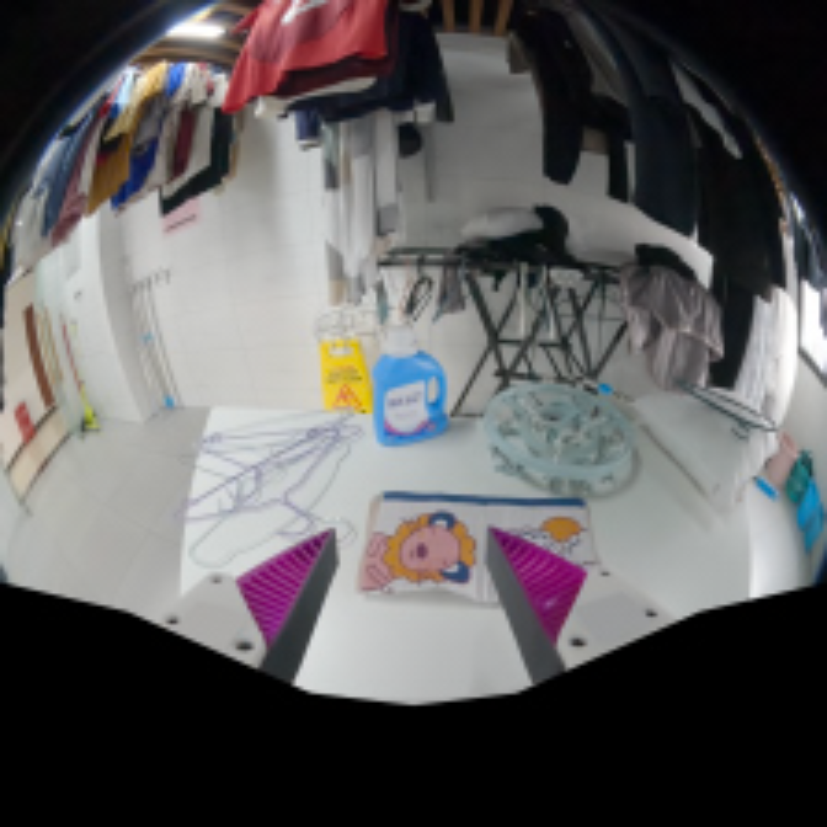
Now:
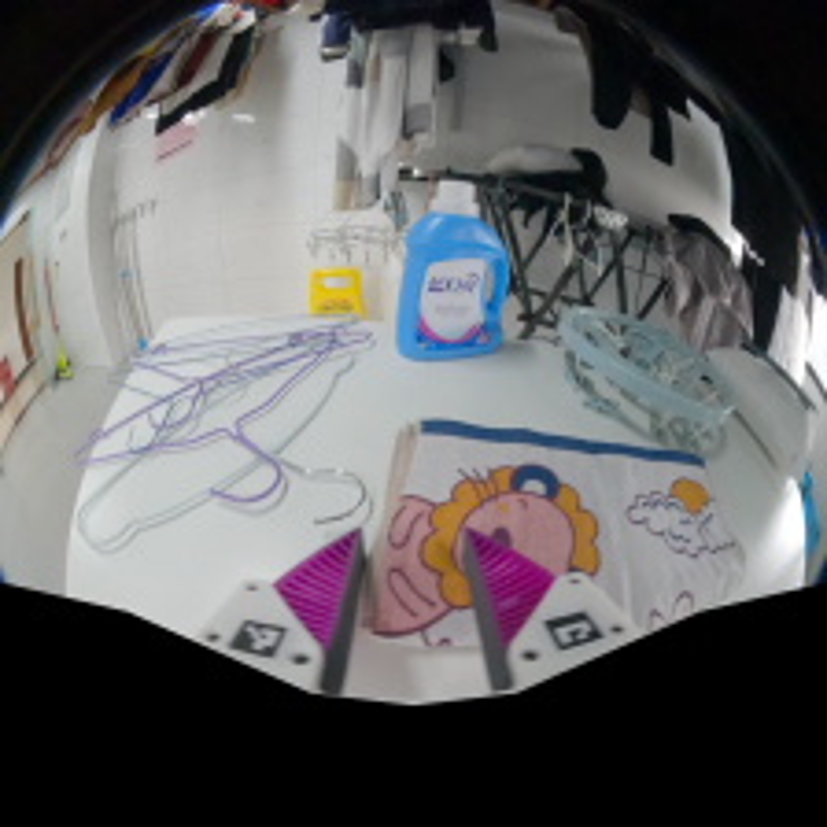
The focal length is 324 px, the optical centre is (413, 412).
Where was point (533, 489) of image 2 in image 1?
[440, 524]
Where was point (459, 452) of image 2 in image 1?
[402, 508]
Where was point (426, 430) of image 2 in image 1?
[385, 497]
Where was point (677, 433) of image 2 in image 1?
[572, 482]
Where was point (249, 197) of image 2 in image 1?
[256, 273]
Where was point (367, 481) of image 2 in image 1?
[354, 524]
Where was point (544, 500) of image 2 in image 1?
[445, 530]
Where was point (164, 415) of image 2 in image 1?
[236, 489]
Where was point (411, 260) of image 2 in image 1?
[376, 388]
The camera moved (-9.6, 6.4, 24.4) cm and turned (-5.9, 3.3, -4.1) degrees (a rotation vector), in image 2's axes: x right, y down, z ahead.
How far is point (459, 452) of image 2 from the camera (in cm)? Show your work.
In image 1: (402, 508)
Lens distortion: small
Corrected for the turn = (402, 508) rotated by (5.9, -3.3, 4.1) degrees = (378, 471)
Disparity in x = 378 - 459 = -81 px
Pixels from centre = 378 - 413 = -35 px
Depth = (focal length · move right - pixels from centre · move ahead) / disparity = (324 · (-9.6) - (-35) · 24.4) / (-81) = (-3110.4 - (-854)) / (-81) = -2256.4 / (-81) = 27.9 cm
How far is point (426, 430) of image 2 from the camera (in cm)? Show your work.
In image 1: (385, 497)
Lens distortion: small
Corrected for the turn = (385, 497) rotated by (5.9, -3.3, 4.1) degrees = (362, 460)
Disparity in x = 362 - 426 = -64 px
Pixels from centre = 362 - 413 = -51 px
Depth = (focal length · move right - pixels from centre · move ahead) / disparity = (324 · (-9.6) - (-51) · 24.4) / (-64) = (-3110.4 - (-1244.4)) / (-64) = -1866 / (-64) = 29.2 cm
